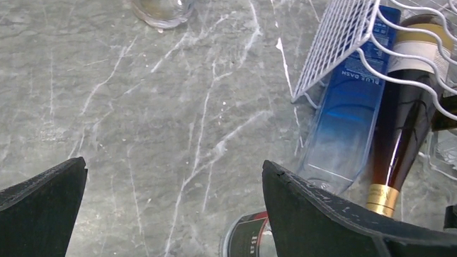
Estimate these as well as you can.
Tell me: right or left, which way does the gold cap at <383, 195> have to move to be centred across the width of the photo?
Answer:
Left.
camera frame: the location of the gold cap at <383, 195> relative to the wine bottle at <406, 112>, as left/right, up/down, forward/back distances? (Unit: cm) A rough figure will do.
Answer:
Left by 5 cm / down by 10 cm / back by 3 cm.
